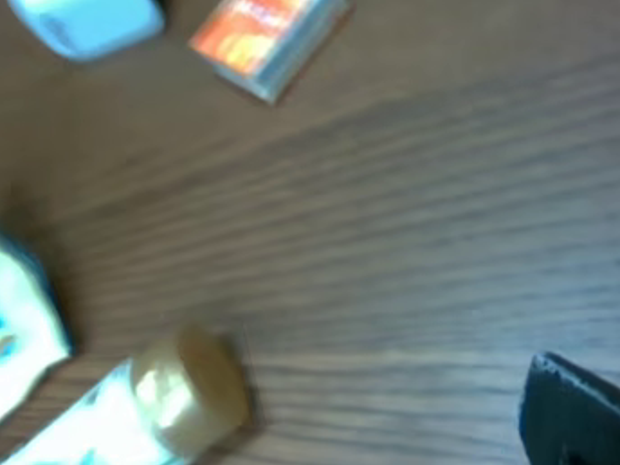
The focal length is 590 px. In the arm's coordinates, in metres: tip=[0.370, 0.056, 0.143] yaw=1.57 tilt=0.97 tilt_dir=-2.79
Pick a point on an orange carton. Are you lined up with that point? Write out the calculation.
Orange carton: pixel (283, 8)
Spot straight below the gripper: (423, 426)
Gap right in the image ≈ -0.041 m
Gap up in the image ≈ 0.201 m
Image right, in the arm's axes = (cos(yaw), sin(yaw)) = (cos(1.57), sin(1.57)) = (0.001, 1.000)
Image up, in the arm's axes = (-sin(yaw), cos(yaw)) = (-1.000, 0.001)
Move = gap right × image right + gap up × image up = -0.041 × (0.001, 1.000) + 0.201 × (-1.000, 0.001) = (-0.201, -0.041) m
Target = tip + move = (0.370, 0.056) + (-0.201, -0.041) = (0.169, 0.015) m
Length of the move = √((-0.201)² + (-0.041)²) = 0.205 m
Lined up (within 0.02 m)? 0.205 ≥ 0.02, so no
